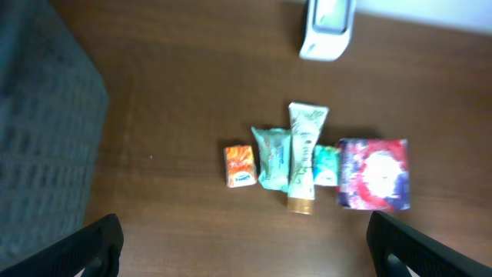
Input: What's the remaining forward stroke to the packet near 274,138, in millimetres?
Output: 359 mm
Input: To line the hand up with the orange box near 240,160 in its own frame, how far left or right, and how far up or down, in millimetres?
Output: 13 mm left; 171 mm down
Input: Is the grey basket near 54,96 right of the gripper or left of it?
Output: left
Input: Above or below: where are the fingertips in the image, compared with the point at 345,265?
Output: above
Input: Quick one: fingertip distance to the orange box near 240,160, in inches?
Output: 14.8 in
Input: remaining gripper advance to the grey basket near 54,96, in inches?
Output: 8.3 in
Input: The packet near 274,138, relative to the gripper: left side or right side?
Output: right
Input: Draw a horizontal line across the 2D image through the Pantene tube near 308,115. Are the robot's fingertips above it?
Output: no
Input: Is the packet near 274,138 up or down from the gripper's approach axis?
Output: down
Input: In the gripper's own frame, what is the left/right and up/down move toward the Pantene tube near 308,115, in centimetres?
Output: 12.3 cm right; 10.4 cm down
